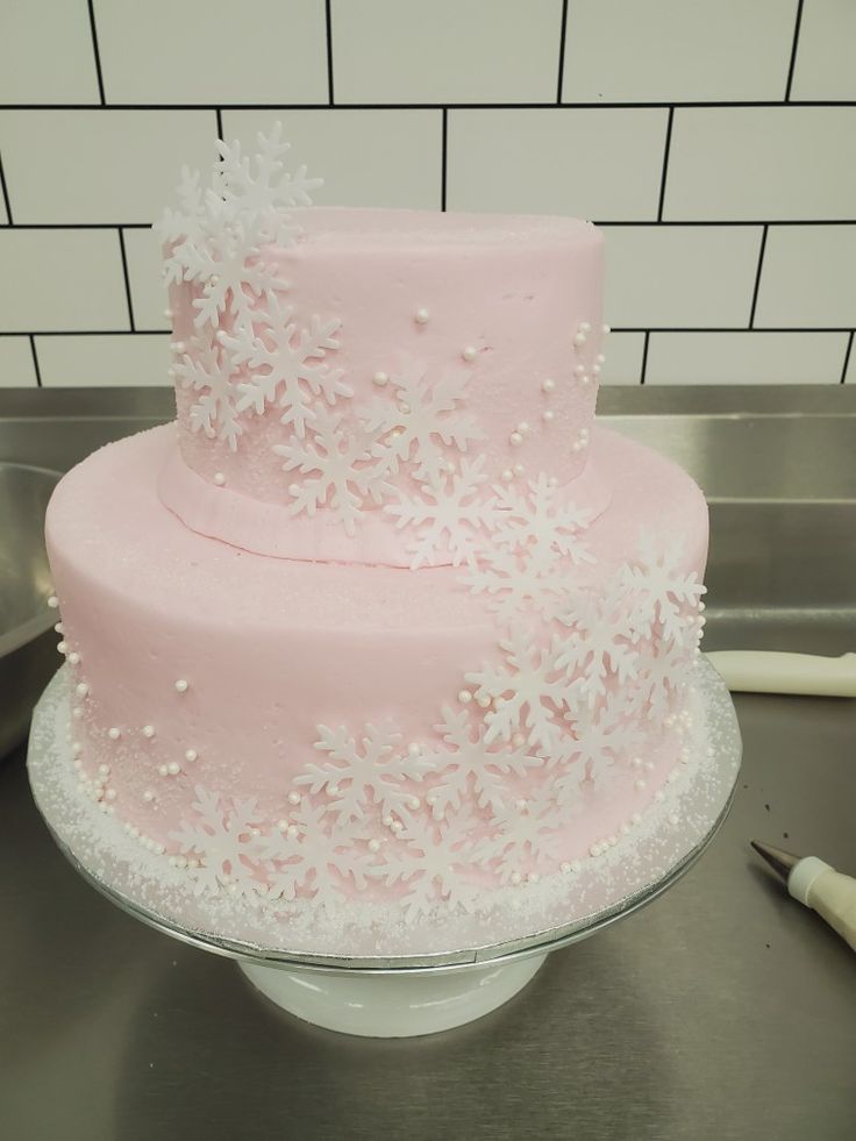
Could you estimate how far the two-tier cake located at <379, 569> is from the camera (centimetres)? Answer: 52.6 cm
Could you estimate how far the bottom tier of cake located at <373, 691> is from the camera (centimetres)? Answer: 50.3 cm
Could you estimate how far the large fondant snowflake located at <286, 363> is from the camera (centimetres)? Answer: 51.0 cm
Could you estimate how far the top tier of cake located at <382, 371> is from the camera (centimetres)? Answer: 51.1 cm
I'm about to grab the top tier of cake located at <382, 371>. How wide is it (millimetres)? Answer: 172 mm
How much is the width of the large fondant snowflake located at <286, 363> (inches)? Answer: 1.8 in
